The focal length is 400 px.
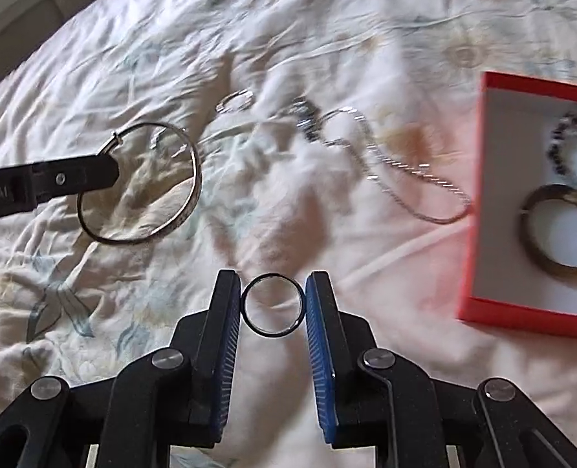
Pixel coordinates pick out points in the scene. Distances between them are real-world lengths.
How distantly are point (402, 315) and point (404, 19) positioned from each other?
384 mm

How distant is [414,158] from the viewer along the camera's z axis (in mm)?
318

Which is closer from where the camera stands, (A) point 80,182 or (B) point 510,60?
(A) point 80,182

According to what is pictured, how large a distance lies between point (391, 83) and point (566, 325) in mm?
275

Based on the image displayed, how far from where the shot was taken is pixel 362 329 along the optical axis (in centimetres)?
9.7

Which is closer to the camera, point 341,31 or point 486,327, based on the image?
point 486,327

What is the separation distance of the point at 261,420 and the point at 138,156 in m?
0.29

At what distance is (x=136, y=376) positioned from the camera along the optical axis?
0.241 feet

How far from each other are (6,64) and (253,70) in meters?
1.39

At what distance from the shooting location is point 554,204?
0.25m

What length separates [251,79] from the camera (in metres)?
0.44

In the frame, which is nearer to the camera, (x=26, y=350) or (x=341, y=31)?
(x=26, y=350)

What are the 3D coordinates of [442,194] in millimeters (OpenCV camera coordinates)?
(120, -28, 295)

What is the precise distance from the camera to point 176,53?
0.51 m

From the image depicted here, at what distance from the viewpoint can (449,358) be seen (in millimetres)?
220

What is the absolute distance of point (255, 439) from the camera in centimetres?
22.2

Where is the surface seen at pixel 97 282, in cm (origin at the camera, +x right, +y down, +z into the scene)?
(-16.2, 4.6, 31.4)

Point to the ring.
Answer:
(273, 304)
